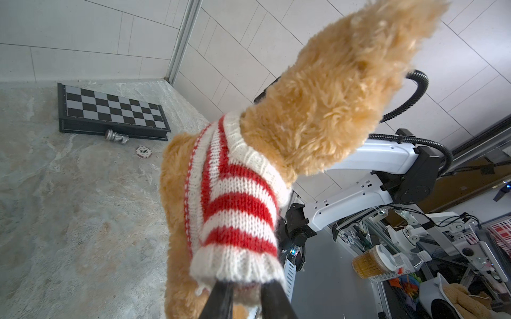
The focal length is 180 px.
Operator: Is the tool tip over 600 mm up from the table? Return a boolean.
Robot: false
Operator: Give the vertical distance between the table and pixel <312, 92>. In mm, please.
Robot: Its height is 410 mm.
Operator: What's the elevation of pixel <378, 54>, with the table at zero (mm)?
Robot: It's 439 mm up.
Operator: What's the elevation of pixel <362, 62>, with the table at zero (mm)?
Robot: It's 433 mm up.
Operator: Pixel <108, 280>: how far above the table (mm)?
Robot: It's 0 mm up.
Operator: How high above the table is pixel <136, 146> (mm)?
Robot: Its height is 0 mm.
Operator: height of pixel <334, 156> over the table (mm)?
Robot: Its height is 393 mm.
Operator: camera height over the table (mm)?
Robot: The camera is at 421 mm.
